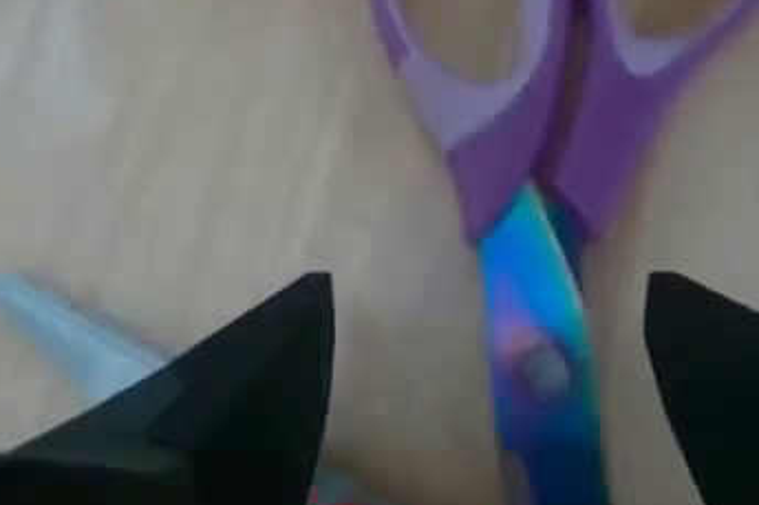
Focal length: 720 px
fingertip-to-scissors near <535, 212> lateral offset ... right by 7 millimeters
the scissors near <535, 212> forward offset from the gripper tips along the gripper's axis ... 11 millimeters
Camera frame vertical offset sign from the gripper's centerline for the scissors near <535, 212> ... up
